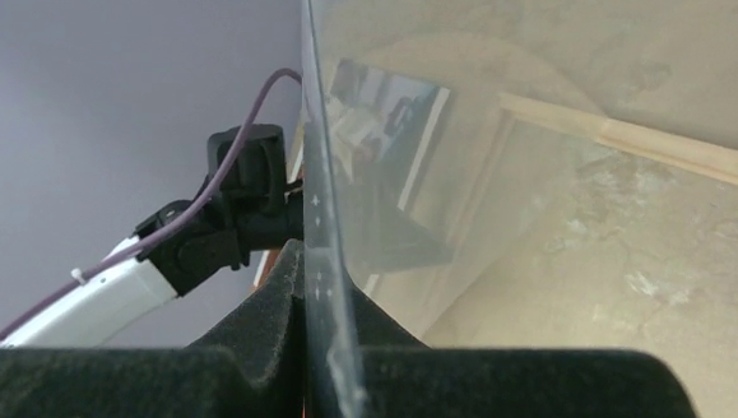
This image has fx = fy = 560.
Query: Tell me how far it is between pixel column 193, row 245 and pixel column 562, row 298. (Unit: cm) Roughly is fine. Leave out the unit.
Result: 31
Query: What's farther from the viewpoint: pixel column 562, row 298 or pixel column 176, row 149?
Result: pixel column 176, row 149
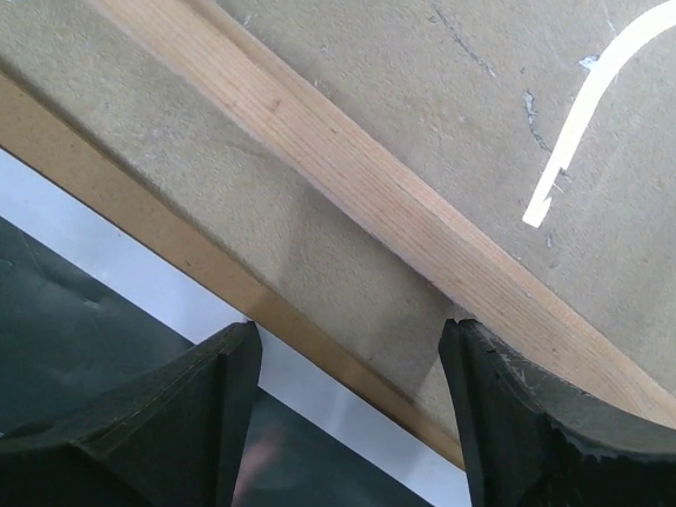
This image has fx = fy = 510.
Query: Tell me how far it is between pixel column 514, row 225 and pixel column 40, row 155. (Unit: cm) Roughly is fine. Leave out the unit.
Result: 14
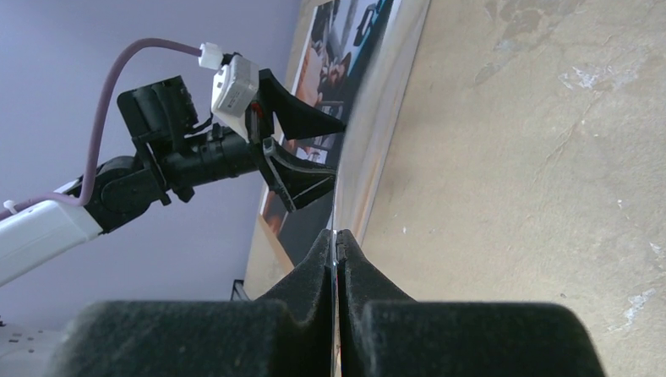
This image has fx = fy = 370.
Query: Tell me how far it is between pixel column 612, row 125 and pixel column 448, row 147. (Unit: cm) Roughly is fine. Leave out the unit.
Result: 12
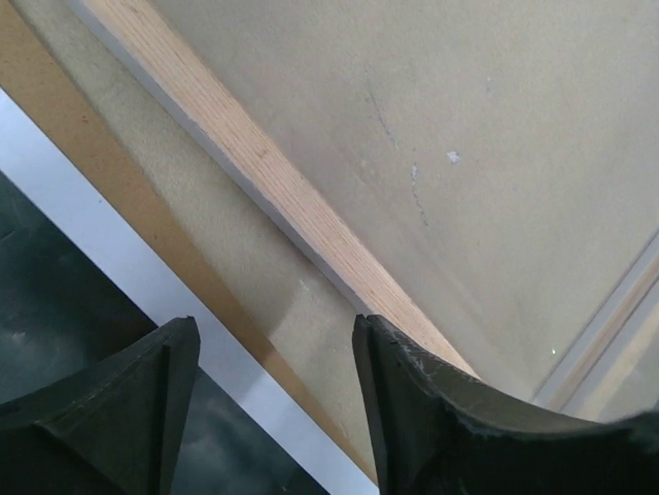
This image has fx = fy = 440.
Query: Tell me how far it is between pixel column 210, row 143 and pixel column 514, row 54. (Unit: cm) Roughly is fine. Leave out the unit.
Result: 15
